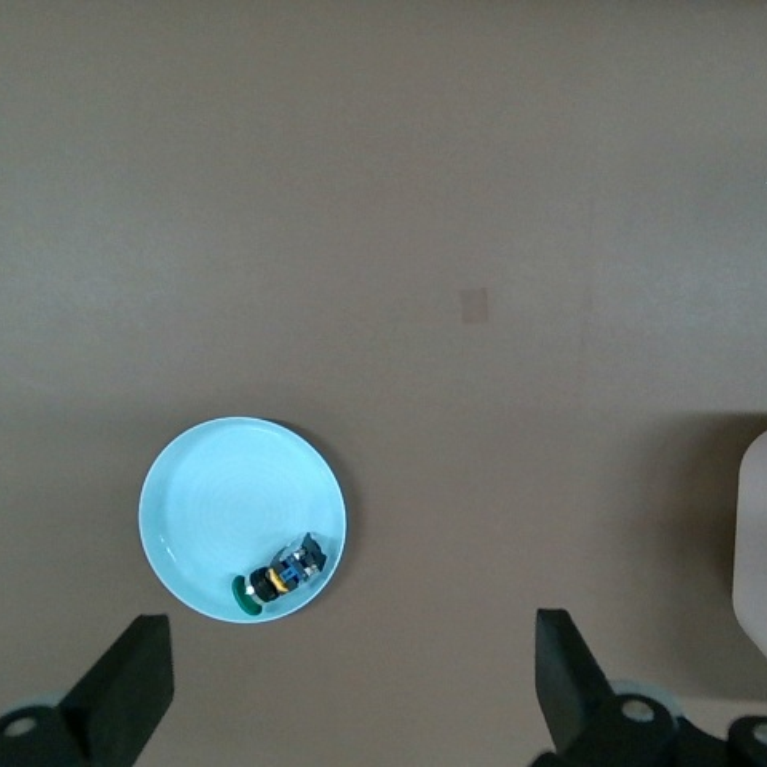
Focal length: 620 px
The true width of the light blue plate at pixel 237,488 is 18.3 cm.
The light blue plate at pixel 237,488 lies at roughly 55.5 cm from the camera.
